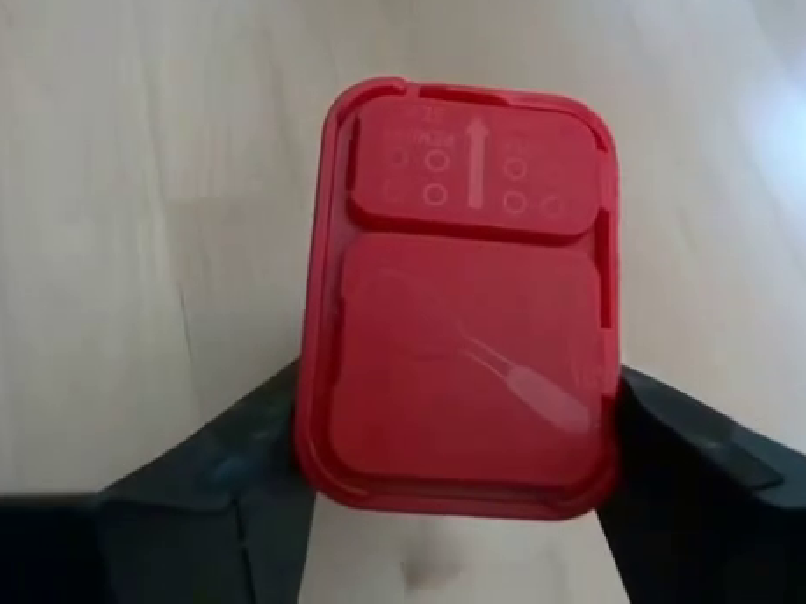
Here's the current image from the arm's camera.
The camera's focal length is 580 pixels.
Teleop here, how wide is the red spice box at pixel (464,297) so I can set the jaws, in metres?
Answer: 0.045 metres
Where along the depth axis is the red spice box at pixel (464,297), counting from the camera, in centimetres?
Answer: 8.0 centimetres
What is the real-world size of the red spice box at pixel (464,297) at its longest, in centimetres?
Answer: 6.3 centimetres
